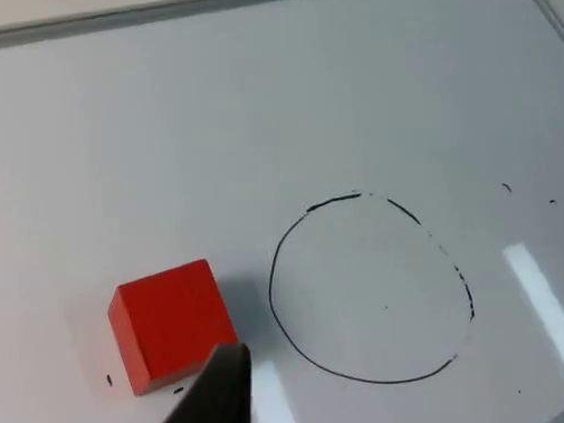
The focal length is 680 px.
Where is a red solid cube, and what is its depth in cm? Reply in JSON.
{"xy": [170, 321], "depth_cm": 34.1}
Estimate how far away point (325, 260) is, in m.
0.444
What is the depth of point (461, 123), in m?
0.547
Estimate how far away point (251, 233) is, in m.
0.435
